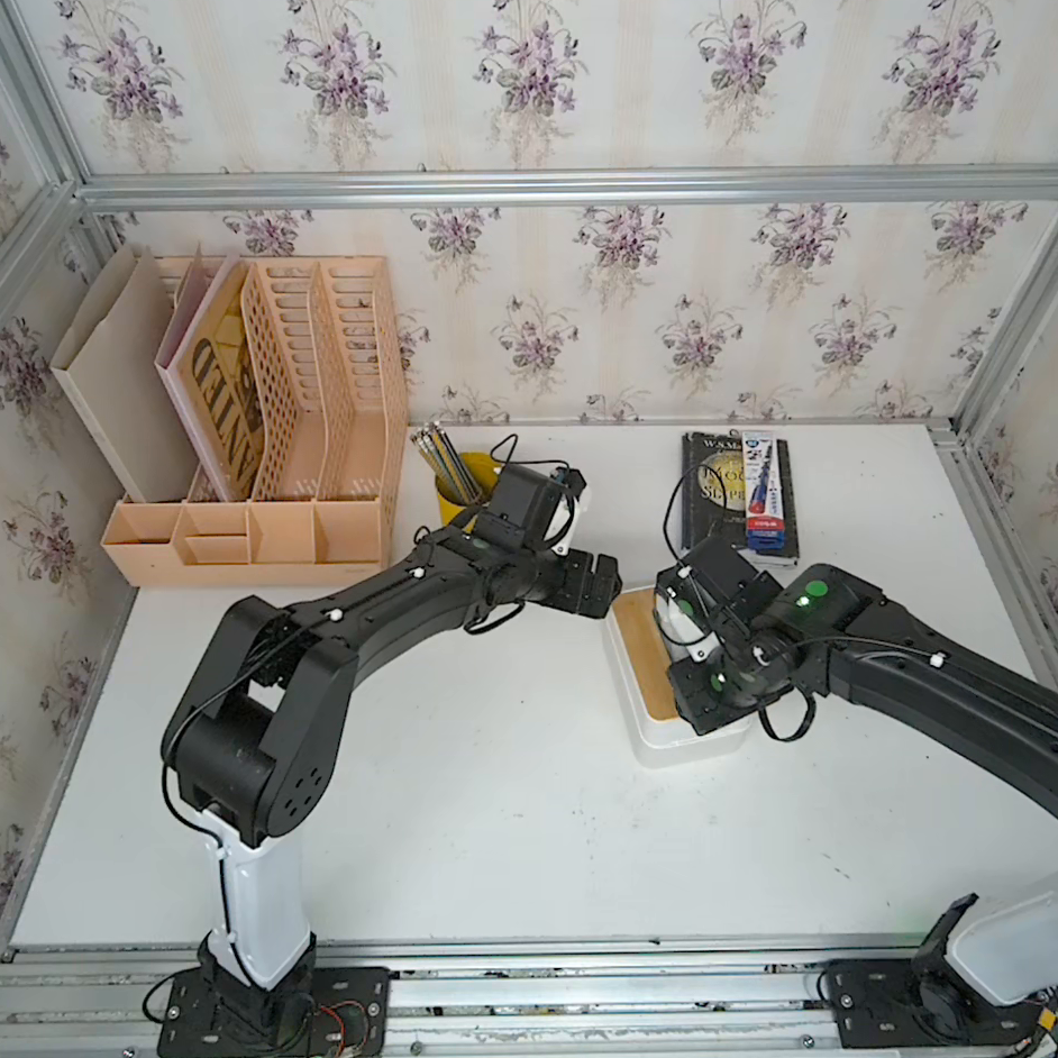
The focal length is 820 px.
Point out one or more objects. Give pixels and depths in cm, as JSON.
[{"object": "white blue pencil box", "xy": [764, 461], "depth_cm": 114.4}, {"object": "pencils in yellow bucket", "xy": [443, 459], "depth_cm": 98.8}, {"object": "beige cardboard folder", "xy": [106, 355], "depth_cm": 87.3}, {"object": "pink folder", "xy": [202, 279], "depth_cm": 103.7}, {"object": "brown lettered magazine", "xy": [217, 354], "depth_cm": 95.4}, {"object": "beige plastic desk organizer", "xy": [294, 367], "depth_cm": 117.0}]
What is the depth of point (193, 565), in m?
1.027
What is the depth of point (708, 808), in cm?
87.0
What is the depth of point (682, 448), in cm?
119.0
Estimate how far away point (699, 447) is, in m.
1.187
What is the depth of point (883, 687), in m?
0.525
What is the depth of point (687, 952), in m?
0.803
